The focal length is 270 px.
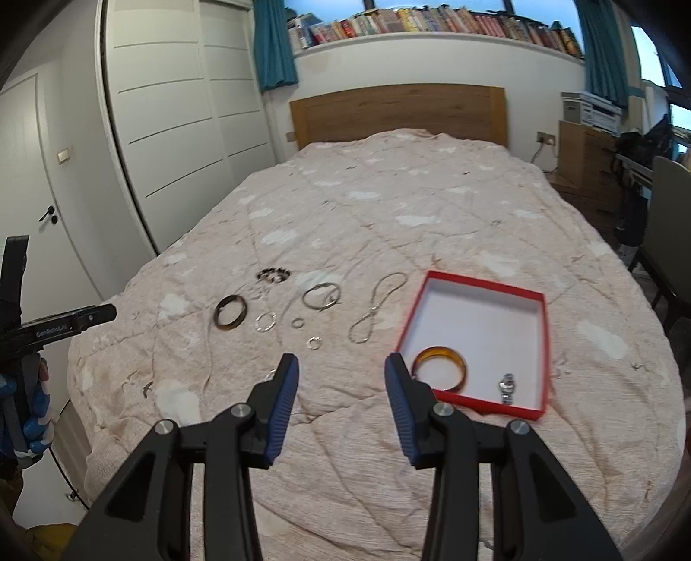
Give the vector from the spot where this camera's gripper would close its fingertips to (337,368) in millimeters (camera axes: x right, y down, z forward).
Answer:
(-8, 68, 221)

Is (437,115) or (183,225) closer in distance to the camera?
(183,225)

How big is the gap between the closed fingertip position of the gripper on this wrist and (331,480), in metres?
0.190

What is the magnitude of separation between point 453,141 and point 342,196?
0.886 metres

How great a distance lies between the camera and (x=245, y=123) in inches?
62.15

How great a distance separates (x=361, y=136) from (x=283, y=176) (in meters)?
0.823

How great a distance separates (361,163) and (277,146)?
1168 millimetres

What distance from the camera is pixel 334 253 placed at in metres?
0.581

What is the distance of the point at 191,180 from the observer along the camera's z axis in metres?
1.235

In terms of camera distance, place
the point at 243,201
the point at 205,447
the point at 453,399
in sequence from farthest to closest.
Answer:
the point at 243,201, the point at 453,399, the point at 205,447

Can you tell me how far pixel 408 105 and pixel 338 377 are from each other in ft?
5.973

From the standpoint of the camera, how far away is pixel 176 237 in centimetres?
120.5

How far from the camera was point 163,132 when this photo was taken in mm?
957

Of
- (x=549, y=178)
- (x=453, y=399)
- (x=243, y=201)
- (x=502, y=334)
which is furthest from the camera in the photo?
(x=549, y=178)

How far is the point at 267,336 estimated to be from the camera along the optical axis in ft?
1.379

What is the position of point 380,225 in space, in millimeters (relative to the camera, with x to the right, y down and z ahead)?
(101, -172, 671)

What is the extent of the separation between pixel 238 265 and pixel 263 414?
58.4 cm

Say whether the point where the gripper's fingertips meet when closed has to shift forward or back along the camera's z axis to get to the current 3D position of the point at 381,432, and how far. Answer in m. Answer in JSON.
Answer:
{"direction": "forward", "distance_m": 0.134}

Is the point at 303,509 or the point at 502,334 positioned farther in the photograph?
the point at 502,334

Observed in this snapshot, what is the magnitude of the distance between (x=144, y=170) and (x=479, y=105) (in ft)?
6.585

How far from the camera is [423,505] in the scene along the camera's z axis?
190 millimetres

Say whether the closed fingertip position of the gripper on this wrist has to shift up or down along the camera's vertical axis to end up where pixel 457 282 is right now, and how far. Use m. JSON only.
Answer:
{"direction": "up", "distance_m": 0.050}

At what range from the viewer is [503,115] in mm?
1242

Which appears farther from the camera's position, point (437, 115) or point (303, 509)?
point (437, 115)

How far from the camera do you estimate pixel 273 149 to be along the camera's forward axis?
197.9 centimetres

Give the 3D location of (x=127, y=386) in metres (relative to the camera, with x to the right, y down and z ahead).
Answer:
(-0.400, 0.179, 0.351)

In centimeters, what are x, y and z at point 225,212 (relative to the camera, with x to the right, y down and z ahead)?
(-49.1, -33.1, 100.9)
